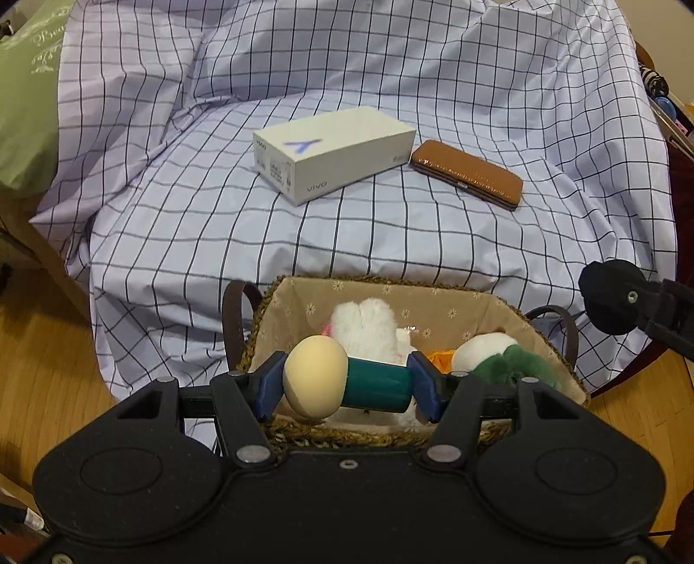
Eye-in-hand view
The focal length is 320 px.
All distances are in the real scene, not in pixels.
From point column 368, row 345 to point column 443, row 117 it is 48.1 centimeters.
Depth-wise, point column 443, row 117 exceeds point column 141, row 406 by 43.9 centimeters.
The distance from the camera to point column 401, row 389 is 13.1 centimeters.
Point column 432, row 268 is at a depth of 30.6 centimeters.
